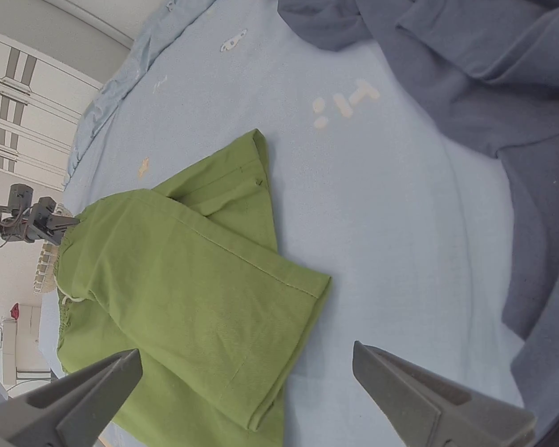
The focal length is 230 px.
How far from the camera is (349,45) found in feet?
0.55

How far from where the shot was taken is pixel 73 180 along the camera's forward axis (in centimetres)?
83.9

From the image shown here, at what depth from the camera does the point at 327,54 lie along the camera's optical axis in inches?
7.09

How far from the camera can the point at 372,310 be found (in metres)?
0.11

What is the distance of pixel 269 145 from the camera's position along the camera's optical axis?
0.18 m

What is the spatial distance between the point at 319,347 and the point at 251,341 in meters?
0.04

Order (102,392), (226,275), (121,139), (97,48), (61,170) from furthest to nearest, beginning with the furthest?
(61,170) → (97,48) → (121,139) → (226,275) → (102,392)

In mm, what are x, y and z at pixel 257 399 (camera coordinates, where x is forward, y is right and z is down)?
(96, -8, 87)

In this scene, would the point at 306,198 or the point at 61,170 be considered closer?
the point at 306,198

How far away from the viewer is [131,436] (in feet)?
0.55

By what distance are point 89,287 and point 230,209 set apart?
8.14 inches

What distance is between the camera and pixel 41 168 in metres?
1.40

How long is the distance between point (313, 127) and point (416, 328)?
0.14 meters

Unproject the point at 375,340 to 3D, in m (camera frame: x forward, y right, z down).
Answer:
(0.106, 0.051, 0.058)

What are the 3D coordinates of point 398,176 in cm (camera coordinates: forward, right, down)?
(12.4, 6.7, -2.6)

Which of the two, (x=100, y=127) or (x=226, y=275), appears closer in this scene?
(x=226, y=275)

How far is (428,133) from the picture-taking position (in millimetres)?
120

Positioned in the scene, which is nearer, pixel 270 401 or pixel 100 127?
pixel 270 401

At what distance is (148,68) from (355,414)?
32.87 inches

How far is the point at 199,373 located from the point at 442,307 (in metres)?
0.14

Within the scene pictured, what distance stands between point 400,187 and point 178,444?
229mm

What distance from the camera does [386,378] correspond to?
0.07 m

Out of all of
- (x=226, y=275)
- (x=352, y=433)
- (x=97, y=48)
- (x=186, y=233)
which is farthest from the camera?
(x=97, y=48)
